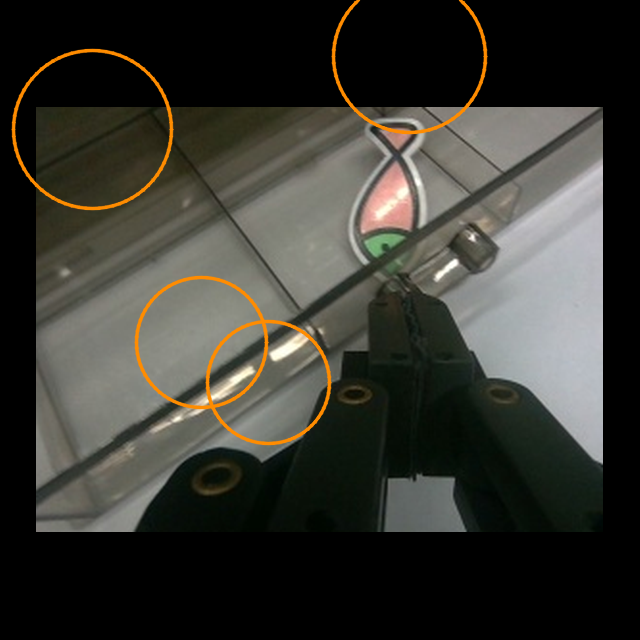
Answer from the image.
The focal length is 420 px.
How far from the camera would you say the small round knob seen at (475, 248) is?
Depth: 109mm.

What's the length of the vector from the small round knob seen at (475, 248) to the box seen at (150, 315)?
I'd say 102mm.

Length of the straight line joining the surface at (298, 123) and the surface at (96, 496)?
About 140mm, straight-line.

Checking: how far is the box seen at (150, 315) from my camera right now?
140mm or so.

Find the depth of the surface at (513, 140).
Around 145mm.

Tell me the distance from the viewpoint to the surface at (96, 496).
Looks like 111mm.

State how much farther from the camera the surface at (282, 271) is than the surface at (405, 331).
Around 55mm, I think.

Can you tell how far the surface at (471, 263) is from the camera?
It's roughly 110mm from the lens.

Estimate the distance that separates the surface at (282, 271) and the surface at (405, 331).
I'd say 65mm.

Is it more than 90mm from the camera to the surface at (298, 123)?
yes

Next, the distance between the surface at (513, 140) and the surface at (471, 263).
Estimated: 68mm.

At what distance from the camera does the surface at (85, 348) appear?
Close to 139mm.

